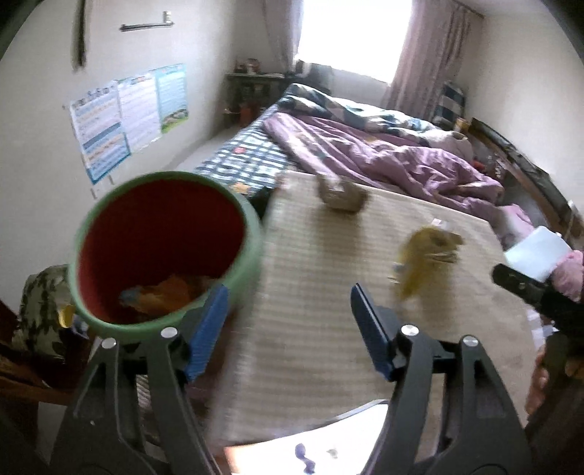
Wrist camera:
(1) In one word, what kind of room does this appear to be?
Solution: Bedroom
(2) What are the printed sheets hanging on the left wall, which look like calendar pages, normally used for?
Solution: Keeping track of dates
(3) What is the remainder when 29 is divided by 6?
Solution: Five
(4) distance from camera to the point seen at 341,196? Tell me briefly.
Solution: Approximately 325 mm.
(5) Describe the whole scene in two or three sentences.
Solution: A round tub with a green rim and a dark red inside sits at the left, next to a pale beige surface with a few small items on it. Rumpled purple and patterned blankets lie behind, below a bright window with curtains. Dark gripper parts reach in from the bottom and right edges of the view.
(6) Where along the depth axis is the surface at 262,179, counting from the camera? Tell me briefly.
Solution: Looks like 974 mm.
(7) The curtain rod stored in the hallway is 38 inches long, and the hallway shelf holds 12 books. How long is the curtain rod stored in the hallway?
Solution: The curtain rod is 38 inches long.
